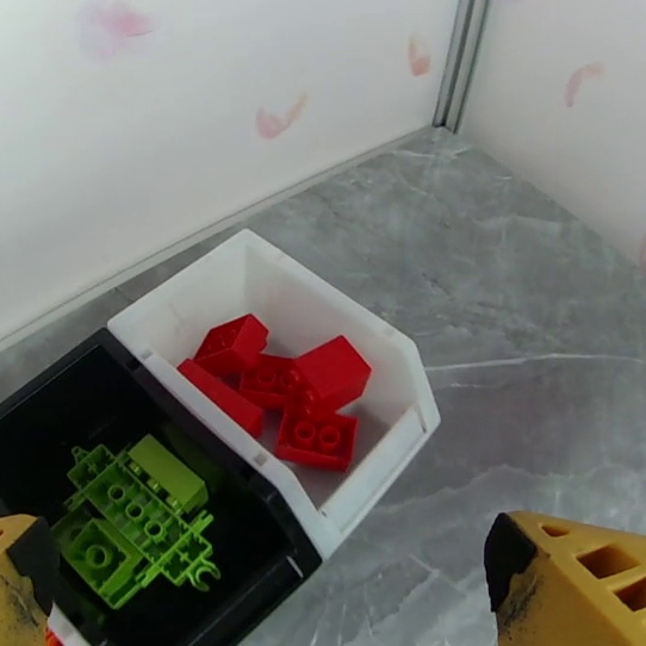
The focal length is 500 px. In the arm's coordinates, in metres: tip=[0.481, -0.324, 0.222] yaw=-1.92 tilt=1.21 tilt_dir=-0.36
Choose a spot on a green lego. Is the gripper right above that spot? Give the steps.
Green lego: pixel (124, 535)
Going straight down, the gripper lands at: (262, 621)
Offset right in the picture ≈ -0.081 m
Offset up in the picture ≈ 0.046 m
Picture right, in the arm's axes = (cos(yaw), sin(yaw)) = (cos(-1.92), sin(-1.92)) = (-0.342, -0.940)
Picture up, in the arm's axes = (-sin(yaw), cos(yaw)) = (0.940, -0.342)
Move = offset right × picture right + offset up × picture up = -0.081 × (-0.342, -0.940) + 0.046 × (0.940, -0.342) = (0.071, 0.060) m
New position = tip + move = (0.481, -0.324) + (0.071, 0.060) = (0.552, -0.264) m
Distance to move = √(0.071² + 0.060²) = 0.093 m
Lined up (within 0.02 m)? 0.093 ≥ 0.02, so no
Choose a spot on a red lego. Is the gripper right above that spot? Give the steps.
Red lego: pixel (230, 349)
Going straight down, the gripper lands at: (262, 621)
Offset right in the picture ≈ -0.023 m
Offset up in the picture ≈ 0.166 m
Picture right, in the arm's axes = (cos(yaw), sin(yaw)) = (cos(-1.92), sin(-1.92)) = (-0.342, -0.940)
Picture up, in the arm's axes = (-sin(yaw), cos(yaw)) = (0.940, -0.342)
Move = offset right × picture right + offset up × picture up = -0.023 × (-0.342, -0.940) + 0.166 × (0.940, -0.342) = (0.164, -0.035) m
New position = tip + move = (0.481, -0.324) + (0.164, -0.035) = (0.645, -0.359) m
Distance to move = √(0.164² + (-0.035)²) = 0.168 m
Lined up (within 0.02 m)? 0.168 ≥ 0.02, so no
